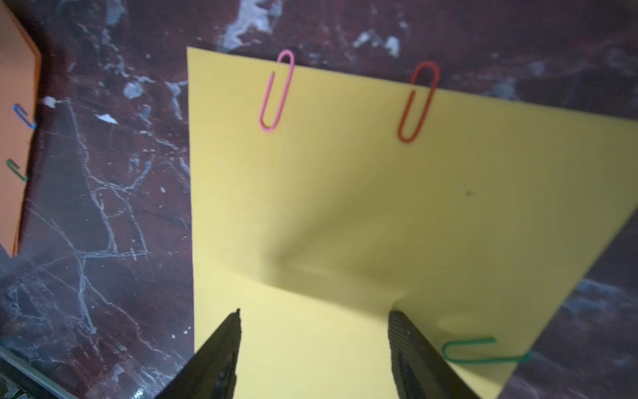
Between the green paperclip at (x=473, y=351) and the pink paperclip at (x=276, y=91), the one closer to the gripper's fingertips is the green paperclip.
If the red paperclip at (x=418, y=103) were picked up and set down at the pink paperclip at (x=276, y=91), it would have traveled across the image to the left.
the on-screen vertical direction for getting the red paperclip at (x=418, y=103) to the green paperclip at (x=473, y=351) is down
